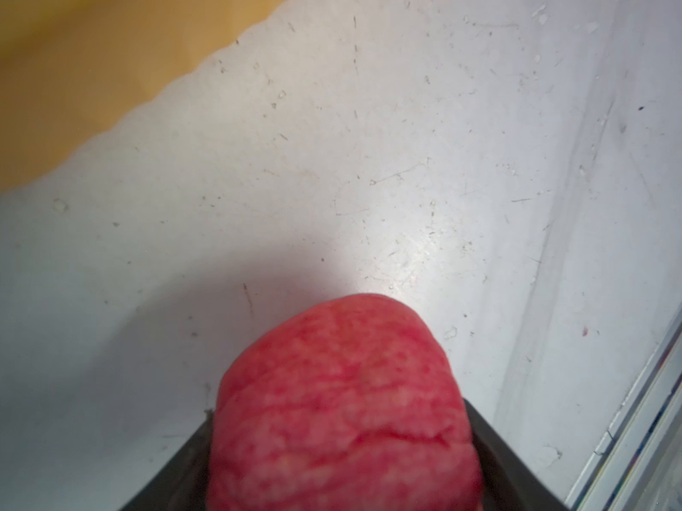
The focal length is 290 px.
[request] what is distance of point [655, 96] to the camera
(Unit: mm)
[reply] 171 millimetres
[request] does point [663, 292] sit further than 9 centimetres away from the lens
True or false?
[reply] True
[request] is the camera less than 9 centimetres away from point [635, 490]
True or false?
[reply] False
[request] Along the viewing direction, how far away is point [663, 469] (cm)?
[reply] 21.1 centimetres
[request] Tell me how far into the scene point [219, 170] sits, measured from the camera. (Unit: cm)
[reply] 10.8 centimetres
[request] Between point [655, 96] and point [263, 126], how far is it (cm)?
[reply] 23.8 centimetres
